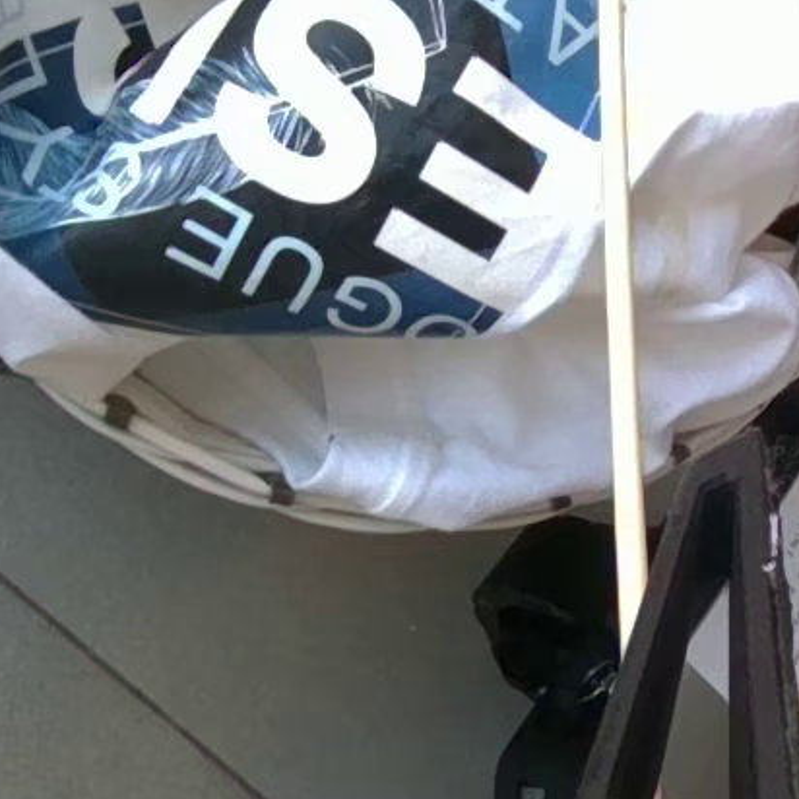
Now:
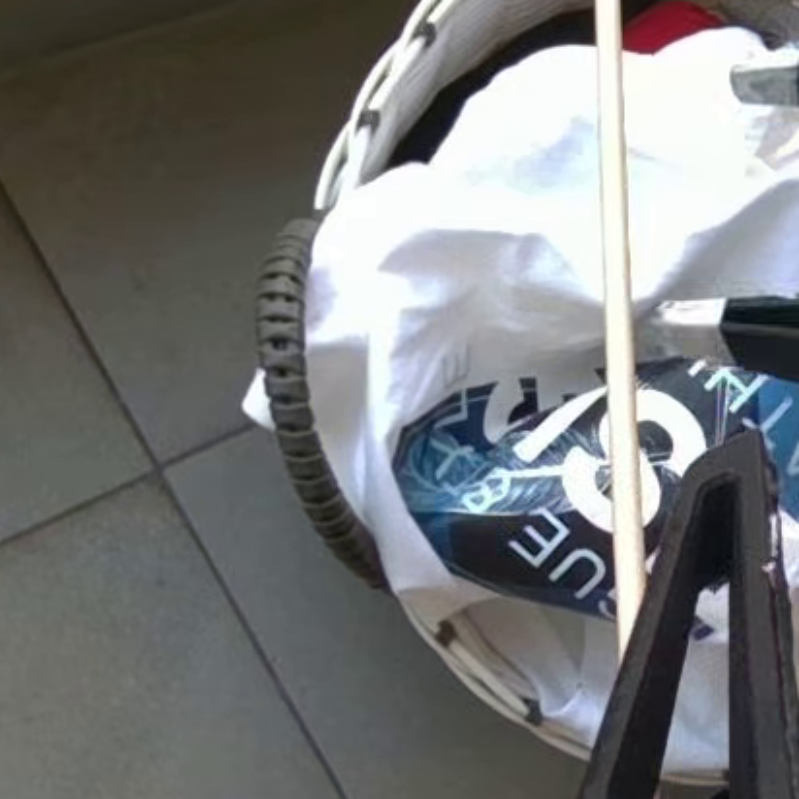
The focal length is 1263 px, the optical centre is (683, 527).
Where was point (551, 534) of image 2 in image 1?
[227, 225]
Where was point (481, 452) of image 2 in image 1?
[87, 132]
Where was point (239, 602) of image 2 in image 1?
out of view
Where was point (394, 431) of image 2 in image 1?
out of view
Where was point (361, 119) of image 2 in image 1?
out of view
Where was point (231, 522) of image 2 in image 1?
out of view
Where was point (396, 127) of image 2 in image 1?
out of view
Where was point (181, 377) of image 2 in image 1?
out of view
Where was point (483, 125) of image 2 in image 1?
out of view
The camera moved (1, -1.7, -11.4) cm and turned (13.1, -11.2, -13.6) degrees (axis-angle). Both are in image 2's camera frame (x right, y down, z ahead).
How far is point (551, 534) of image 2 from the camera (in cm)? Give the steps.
Match in image 1: (227, 225)
Lens distortion: small
Without the rotation = (227, 225) rotated by (-13.1, 11.2, 13.6) degrees = (543, 462)
Shift in y = 462 - 534 = -72 px
Pixels from centre = 462 - 527 = -65 px
Depth = (focal length · move down - pixels from centre · move ahead) / shift = (1263 · (-1.7) - (-65) · (-11.4)) / (-72) = (-2147.1 - 741) / (-72) = -2888.1 / (-72) = 40.1 cm
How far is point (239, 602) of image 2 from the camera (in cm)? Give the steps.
Match in image 1: out of view, so can't triangulate
Depth ≈ 71.7 cm
